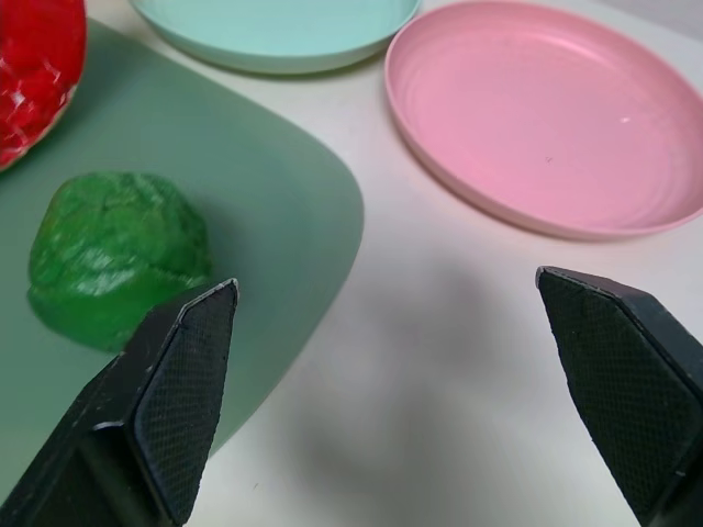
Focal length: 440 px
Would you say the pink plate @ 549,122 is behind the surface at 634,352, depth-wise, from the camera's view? yes
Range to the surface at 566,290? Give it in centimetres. approximately 9.0 centimetres
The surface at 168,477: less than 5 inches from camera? yes
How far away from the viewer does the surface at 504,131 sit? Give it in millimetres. approximately 259 millimetres
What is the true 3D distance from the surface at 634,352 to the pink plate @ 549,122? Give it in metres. approximately 0.242 metres
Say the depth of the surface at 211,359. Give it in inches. approximately 3.3 inches
